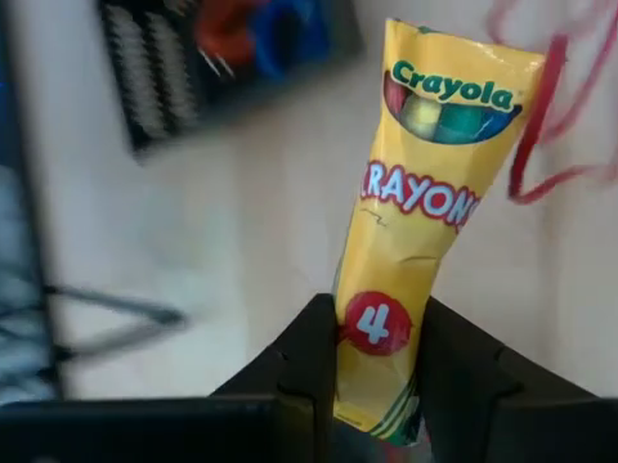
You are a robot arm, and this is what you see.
| more distant: the point at column 435, row 223 or the point at column 500, row 314 | The point at column 500, row 314 |
| more distant: the point at column 366, row 215 or the point at column 169, row 265 | The point at column 169, row 265 |
| more distant: the point at column 585, row 381 or the point at column 609, row 30 | The point at column 585, row 381 |
| camera-to-point at column 187, row 190 distance | 31.9 centimetres |
| real distance the point at column 187, row 190 to the point at column 169, row 265 | 6.9 centimetres |
